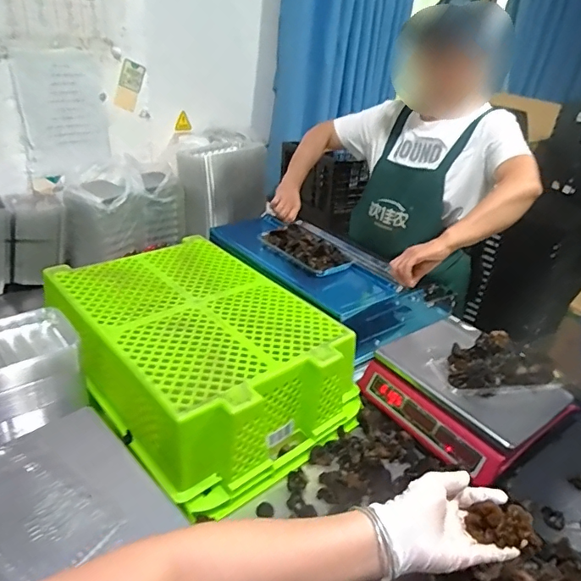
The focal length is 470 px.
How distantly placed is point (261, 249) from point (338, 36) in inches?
53.46

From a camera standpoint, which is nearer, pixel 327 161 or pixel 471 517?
pixel 471 517

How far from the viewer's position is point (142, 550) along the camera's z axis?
0.347m

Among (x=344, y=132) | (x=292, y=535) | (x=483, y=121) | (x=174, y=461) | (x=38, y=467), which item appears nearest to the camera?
(x=292, y=535)

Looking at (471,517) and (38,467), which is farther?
(38,467)

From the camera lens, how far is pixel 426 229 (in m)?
1.237

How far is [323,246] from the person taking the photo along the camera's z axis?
3.483 feet

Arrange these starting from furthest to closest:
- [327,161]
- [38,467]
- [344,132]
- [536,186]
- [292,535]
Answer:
[327,161], [344,132], [536,186], [38,467], [292,535]

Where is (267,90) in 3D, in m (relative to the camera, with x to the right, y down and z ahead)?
(-0.102, -0.877, 2.066)

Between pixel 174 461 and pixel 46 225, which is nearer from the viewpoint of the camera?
pixel 174 461

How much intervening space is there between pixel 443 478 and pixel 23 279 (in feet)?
3.439

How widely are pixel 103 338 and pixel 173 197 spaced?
56.6cm

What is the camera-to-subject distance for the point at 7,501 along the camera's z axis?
1.833 ft

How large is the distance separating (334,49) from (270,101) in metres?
0.352

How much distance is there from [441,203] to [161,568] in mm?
1079

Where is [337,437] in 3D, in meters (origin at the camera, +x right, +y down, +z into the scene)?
(0.081, 0.255, 0.817)

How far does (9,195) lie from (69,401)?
63.7 centimetres

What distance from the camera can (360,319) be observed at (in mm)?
955

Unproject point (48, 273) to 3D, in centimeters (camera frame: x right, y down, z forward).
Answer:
(-47.3, -3.4, 92.2)

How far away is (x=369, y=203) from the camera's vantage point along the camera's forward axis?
4.420ft

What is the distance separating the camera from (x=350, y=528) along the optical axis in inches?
15.74

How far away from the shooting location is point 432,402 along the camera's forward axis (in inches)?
32.34

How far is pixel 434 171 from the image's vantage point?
4.059 ft
